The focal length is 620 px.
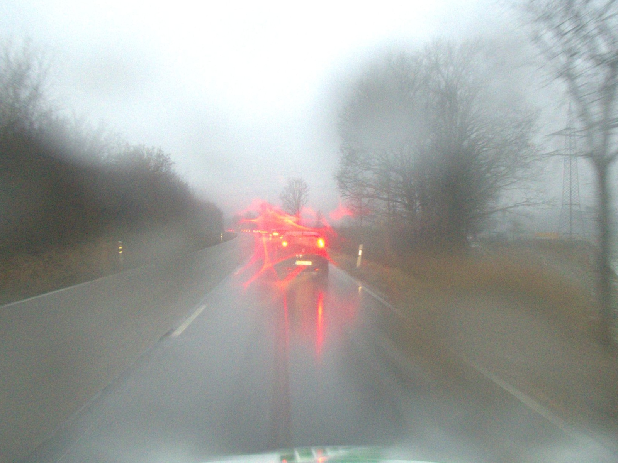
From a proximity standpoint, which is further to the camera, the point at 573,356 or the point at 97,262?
the point at 97,262

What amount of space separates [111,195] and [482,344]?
1338 inches

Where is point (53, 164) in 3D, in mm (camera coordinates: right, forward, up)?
(-11694, 28294, 2928)

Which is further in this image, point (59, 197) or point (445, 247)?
point (445, 247)

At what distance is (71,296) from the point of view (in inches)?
534

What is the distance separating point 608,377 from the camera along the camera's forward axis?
6481 mm

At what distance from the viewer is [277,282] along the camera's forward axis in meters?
18.9

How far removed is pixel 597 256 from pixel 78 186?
26540mm

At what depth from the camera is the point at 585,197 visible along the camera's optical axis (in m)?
11.8

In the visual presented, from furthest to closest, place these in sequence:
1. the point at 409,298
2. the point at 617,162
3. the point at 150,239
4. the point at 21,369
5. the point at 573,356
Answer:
the point at 150,239, the point at 409,298, the point at 617,162, the point at 573,356, the point at 21,369

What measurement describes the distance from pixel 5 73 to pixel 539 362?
73.9 ft

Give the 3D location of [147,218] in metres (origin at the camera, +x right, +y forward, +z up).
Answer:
(-11.46, 44.00, 0.90)

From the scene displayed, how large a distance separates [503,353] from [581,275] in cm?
450

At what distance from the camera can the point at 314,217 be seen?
19.0m

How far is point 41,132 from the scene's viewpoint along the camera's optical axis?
28.9m

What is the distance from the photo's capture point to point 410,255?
4769 cm

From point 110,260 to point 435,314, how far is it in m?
21.4

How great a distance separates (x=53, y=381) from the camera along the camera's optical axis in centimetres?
630

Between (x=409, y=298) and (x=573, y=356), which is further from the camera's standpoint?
(x=409, y=298)

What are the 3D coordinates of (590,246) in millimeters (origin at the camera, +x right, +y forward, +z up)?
(5272, 11770, -263)

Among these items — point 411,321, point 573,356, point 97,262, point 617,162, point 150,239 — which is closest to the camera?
point 573,356

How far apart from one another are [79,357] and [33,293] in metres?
8.34

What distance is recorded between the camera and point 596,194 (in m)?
11.6
